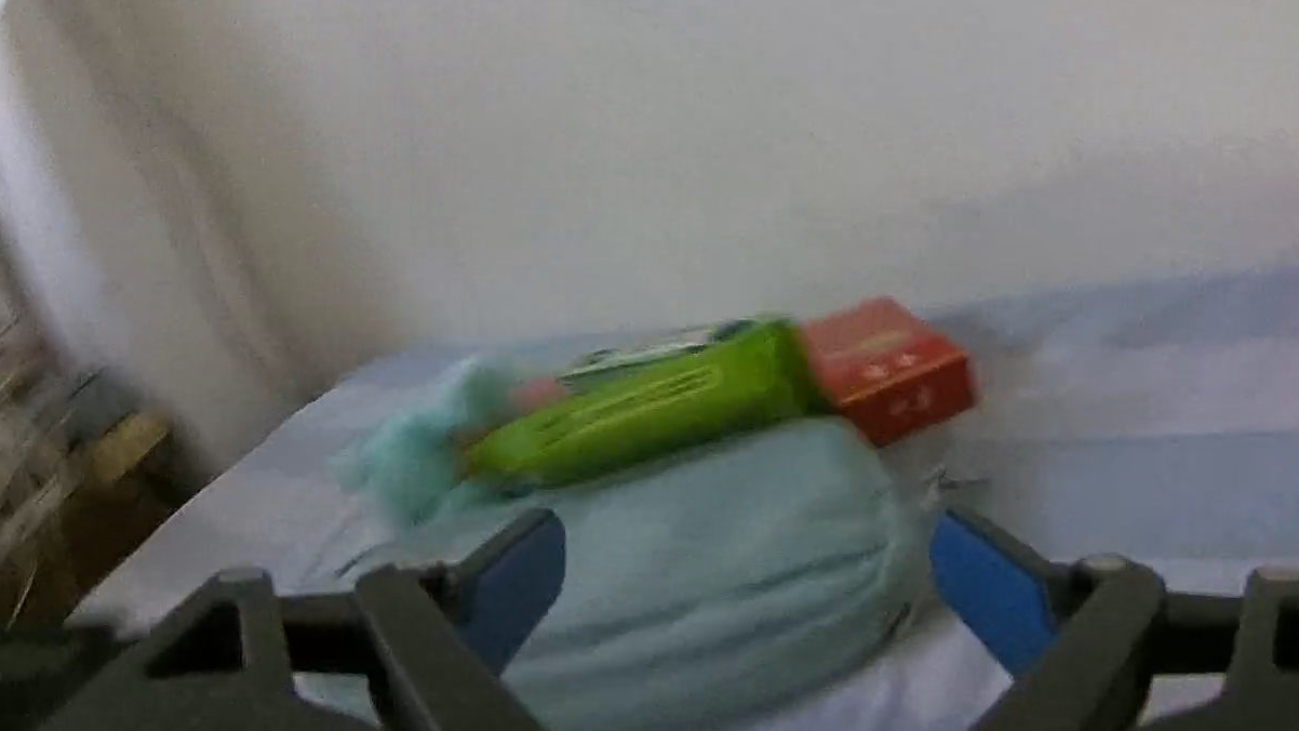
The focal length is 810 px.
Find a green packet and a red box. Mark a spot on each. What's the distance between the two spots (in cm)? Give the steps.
Green packet: at (747, 379), depth: about 24.8 cm
Red box: at (891, 374), depth: about 29.2 cm
Difference across the image: about 5.2 cm
Depth difference = 29.2 - 24.8 = 4.4 cm
Distance = sqrt(difference across the image^2 + depth difference^2) = sqrt(5.2^2 + 4.4^2) = 6.8 cm
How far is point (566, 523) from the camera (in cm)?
24.5
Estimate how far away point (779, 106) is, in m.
0.365
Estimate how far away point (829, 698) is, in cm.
19.6
